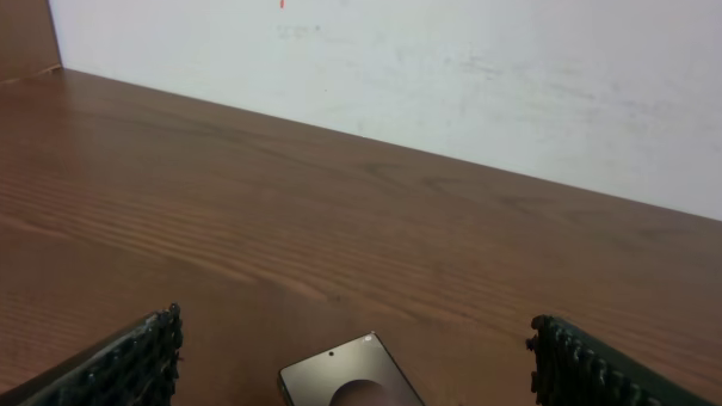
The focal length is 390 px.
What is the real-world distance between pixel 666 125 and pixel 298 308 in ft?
1.96

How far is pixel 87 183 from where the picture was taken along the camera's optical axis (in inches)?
15.25

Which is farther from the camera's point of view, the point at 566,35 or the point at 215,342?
the point at 566,35

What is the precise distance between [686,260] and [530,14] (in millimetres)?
381

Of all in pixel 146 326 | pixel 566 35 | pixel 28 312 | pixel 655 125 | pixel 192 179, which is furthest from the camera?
pixel 655 125

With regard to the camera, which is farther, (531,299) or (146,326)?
(531,299)

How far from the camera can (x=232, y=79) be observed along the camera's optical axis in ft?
1.95

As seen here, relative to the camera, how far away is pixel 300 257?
358 millimetres

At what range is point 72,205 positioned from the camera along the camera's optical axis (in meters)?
0.35

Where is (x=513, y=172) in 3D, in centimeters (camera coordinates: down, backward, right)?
(-4.9, -62.0, 24.6)

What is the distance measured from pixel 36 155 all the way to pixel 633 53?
73.9 cm

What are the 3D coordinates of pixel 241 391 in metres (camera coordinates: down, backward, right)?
(0.118, -0.245, -0.075)

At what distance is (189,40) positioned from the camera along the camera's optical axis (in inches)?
22.54

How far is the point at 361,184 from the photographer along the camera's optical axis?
0.49 meters

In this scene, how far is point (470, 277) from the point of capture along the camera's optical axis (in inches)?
14.98

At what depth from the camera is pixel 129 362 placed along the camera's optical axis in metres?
0.08

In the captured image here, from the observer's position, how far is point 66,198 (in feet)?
1.19

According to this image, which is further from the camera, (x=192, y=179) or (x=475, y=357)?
(x=192, y=179)

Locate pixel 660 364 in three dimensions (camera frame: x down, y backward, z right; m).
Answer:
(0.141, -0.332, 0.261)

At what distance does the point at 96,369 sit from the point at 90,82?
0.67 meters

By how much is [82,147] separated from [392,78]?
40.2 cm

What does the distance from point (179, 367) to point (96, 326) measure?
67 mm

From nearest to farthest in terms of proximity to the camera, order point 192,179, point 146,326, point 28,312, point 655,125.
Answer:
point 146,326, point 28,312, point 192,179, point 655,125
